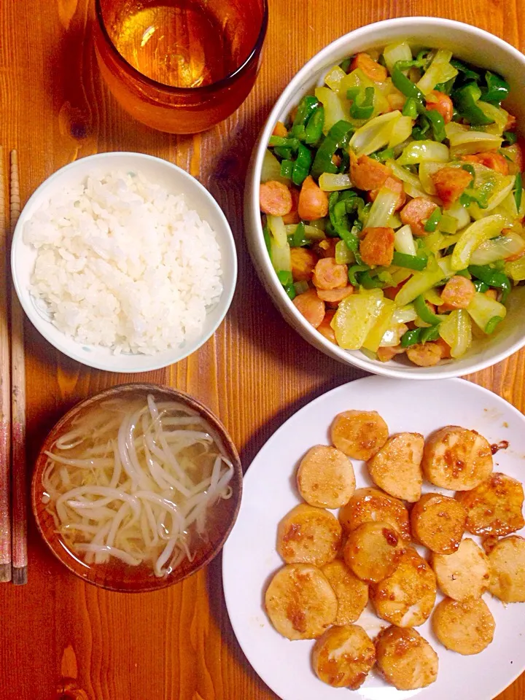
<question>How far is the grilled potato round at (406, 592) from where the picture was taken? Round it.</question>
<answer>About 54cm</answer>
<question>Say the depth of the wooden chopstick at (18, 410). Round it.</question>
<answer>About 51cm</answer>
<question>What is the depth value of the bowl of white rice at (125, 262)? Round it.</question>
<answer>About 48cm</answer>
